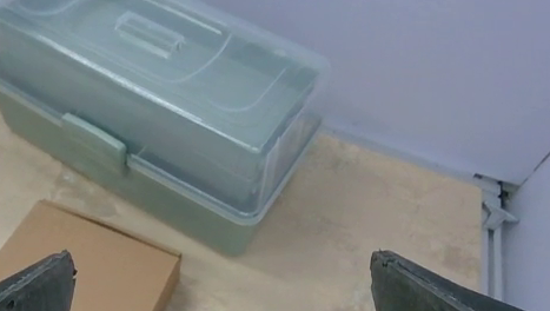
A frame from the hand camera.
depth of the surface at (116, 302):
523 millimeters
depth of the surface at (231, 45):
595 millimeters
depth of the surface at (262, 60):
586 millimeters
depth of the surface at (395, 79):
772 millimeters
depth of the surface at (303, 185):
754 millimeters
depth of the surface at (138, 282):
542 millimeters
